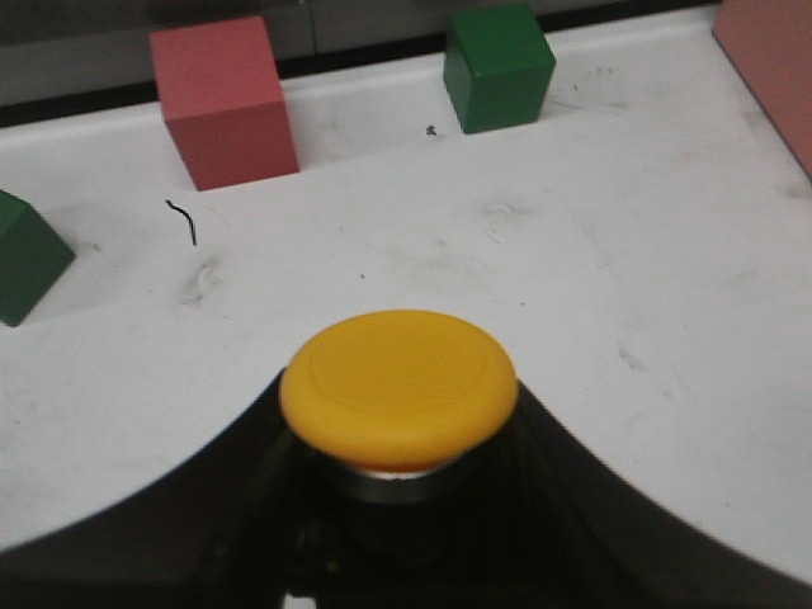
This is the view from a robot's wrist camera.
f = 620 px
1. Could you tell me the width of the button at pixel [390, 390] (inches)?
Approximately 1.5in
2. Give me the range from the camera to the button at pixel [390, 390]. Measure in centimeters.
Approximately 9.5cm
